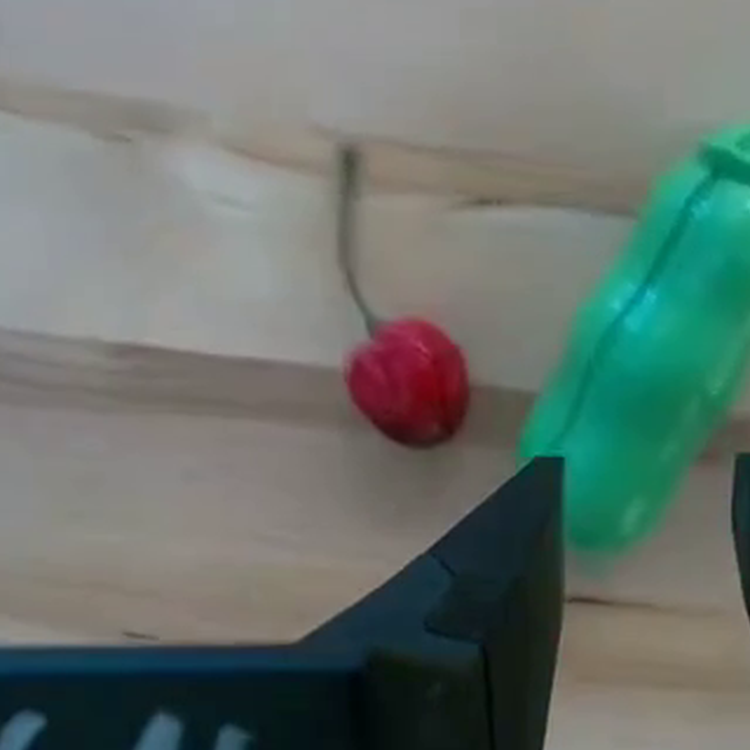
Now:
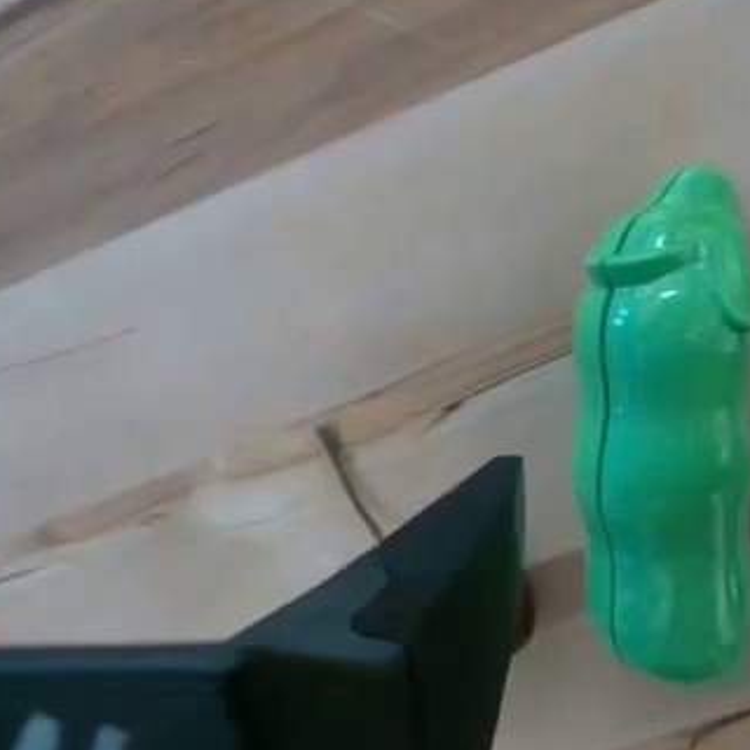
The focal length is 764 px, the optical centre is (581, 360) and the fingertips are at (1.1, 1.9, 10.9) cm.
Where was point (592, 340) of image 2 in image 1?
[666, 216]
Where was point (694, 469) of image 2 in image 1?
[686, 381]
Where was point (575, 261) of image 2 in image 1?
[675, 136]
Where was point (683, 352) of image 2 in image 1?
[743, 269]
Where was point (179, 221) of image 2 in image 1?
out of view
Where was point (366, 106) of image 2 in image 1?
out of view
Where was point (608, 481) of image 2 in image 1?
[614, 350]
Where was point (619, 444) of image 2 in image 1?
[640, 325]
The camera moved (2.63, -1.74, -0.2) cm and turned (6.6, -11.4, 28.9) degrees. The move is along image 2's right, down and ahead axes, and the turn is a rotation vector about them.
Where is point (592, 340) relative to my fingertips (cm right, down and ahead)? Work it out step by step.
In image 1: (666, 216)
Lens distortion: small
Without the rotation = (666, 216) rotated by (-6.6, 11.4, -28.9) degrees = (755, 238)
Parallax in x = 755 - 592 = 163 px
Pixels from centre = 755 - 581 = 174 px
Depth = (focal length * move right - pixels from centre * move ahead) / parallax = (764 * 2.63 - 174 * (-0.2)) / 163 = (2009.32 - (-34.8)) / 163 = 2044.12 / 163 = 12.5 cm
Right of the camera = (x - centre x) * depth / focal length = (592 - 581) * 12.5 / 764 = 0.2 cm
Down from the camera = (y - centre y) * depth / focal length = (340 - 360) * 12.5 / 764 = -0.3 cm
Offset = (right, down, depth) - fingertips = (0.2, -0.3, 12.5) - (1.1, 1.9, 10.9) = (-0.9, -2.2, 1.6) cm
Would the fingertips close on that exact spot? no
